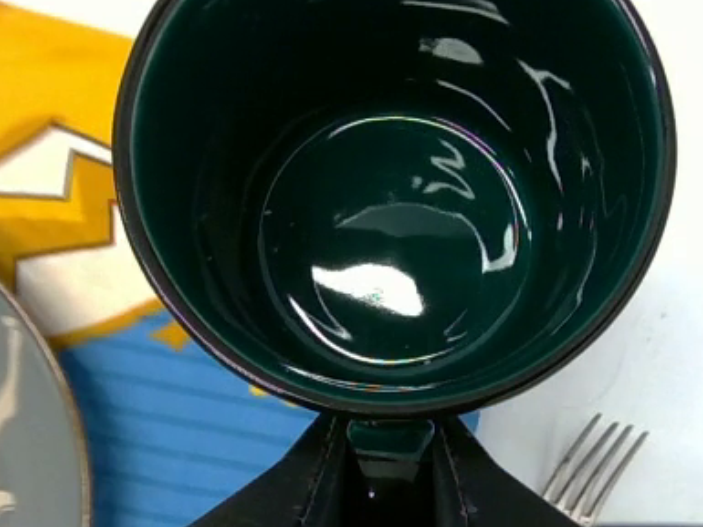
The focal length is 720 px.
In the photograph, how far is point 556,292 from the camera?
14.2cm

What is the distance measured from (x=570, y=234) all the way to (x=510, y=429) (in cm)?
14.0

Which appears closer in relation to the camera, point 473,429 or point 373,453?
point 373,453

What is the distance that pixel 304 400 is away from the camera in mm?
109

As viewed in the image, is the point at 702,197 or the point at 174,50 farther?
the point at 702,197

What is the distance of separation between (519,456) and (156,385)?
136 millimetres

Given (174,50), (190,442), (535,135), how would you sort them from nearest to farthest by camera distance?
(174,50)
(535,135)
(190,442)

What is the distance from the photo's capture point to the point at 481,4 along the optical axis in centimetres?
13.4

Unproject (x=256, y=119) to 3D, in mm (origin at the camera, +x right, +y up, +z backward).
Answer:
(-19, 29, -150)

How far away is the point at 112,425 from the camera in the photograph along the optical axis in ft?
0.834

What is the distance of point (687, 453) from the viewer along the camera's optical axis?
270 millimetres

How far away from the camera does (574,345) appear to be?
0.361 ft

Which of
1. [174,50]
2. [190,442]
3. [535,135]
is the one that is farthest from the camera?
[190,442]

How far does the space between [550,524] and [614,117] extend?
75 millimetres

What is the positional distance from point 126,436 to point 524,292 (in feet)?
0.528

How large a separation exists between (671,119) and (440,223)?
0.061 m

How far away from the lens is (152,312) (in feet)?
0.860

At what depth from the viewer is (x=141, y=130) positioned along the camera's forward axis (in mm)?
117

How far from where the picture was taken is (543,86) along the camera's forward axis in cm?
14.0

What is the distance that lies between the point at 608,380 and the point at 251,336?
0.607ft

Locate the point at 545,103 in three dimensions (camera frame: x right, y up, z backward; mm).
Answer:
(38, 31, -142)

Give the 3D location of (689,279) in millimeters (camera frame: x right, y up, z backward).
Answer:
(136, -7, -282)

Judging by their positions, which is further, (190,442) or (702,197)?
(702,197)
